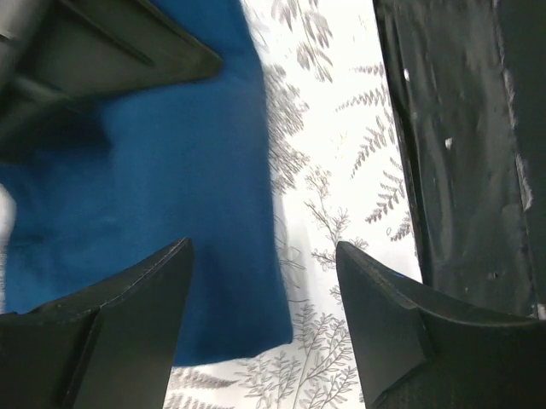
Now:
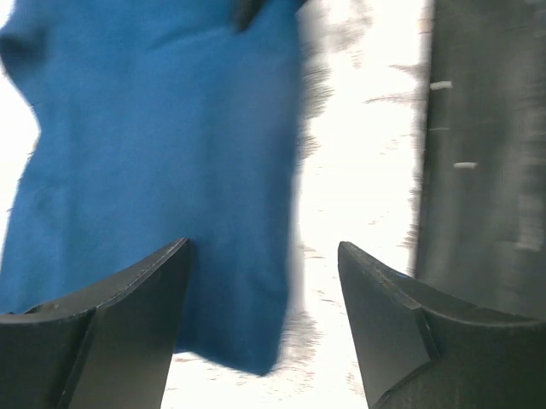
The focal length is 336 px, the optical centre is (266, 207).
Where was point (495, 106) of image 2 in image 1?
[458, 84]
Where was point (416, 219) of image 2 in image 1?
[407, 205]
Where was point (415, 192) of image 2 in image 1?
[399, 180]
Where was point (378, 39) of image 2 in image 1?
[334, 50]
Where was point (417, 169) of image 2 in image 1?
[396, 160]
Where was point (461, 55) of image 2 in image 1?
[414, 45]
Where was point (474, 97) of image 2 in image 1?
[436, 80]
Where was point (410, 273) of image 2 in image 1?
[415, 255]
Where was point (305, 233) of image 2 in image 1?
[309, 240]
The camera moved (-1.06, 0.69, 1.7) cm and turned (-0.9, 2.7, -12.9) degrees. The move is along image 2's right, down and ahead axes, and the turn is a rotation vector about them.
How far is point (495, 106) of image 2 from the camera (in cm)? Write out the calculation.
Match in image 1: (458, 84)
Lens distortion: small
With the camera's turn undone = (458, 84) rotated by (0.9, -2.7, 12.9) degrees = (461, 125)
Disparity in x = 461 - 495 = -34 px
Pixels from centre = 461 - 266 = 195 px
Depth = (focal length * move right - pixels from centre * move ahead) / disparity = (336 * (-1.06) - 195 * 1.7) / (-34) = (-356.16 - 331.5) / (-34) = -687.66 / (-34) = 20.2 cm
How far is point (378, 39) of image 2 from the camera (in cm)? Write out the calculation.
Match in image 1: (334, 50)
Lens distortion: small
With the camera's turn undone = (334, 50) rotated by (0.9, -2.7, 12.9) degrees = (352, 63)
Disparity in x = 352 - 378 = -26 px
Pixels from centre = 352 - 266 = 86 px
Depth = (focal length * move right - pixels from centre * move ahead) / disparity = (336 * (-1.06) - 86 * 1.7) / (-26) = (-356.16 - 146.2) / (-26) = -502.36 / (-26) = 19.3 cm
